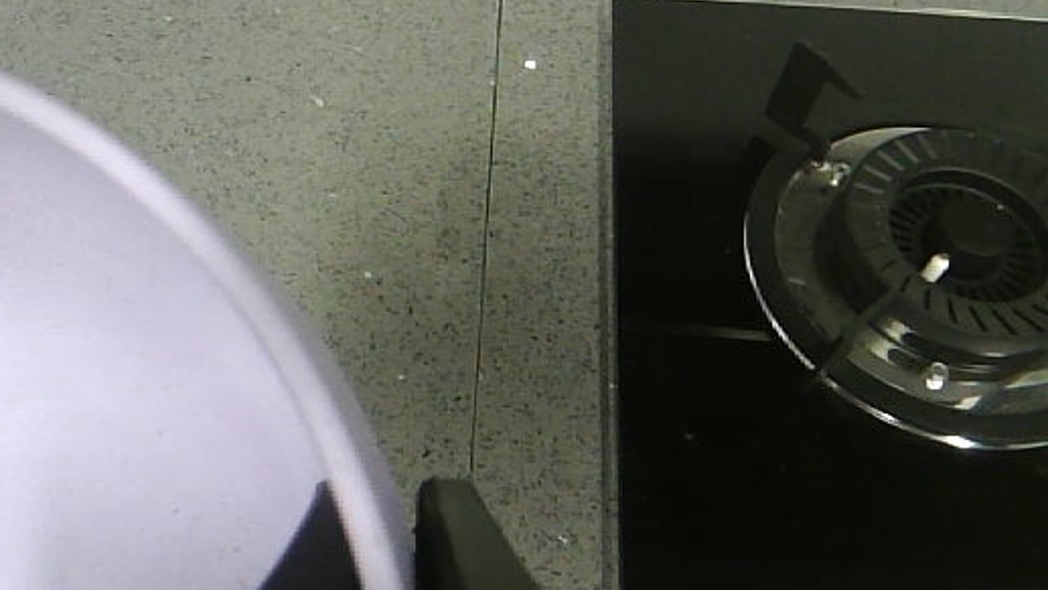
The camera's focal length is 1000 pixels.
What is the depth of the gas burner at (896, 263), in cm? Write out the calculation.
Actual span ≈ 13.7 cm
Edges: (896, 128), (896, 424)
Apparent span = 424 - 128 = 296 px
Depth = focal length · actual span / apparent span = 1000 · 13.7 / 296 = 46.3 cm
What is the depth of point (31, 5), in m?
0.565
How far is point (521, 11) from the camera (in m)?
0.558
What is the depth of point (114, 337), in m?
0.151
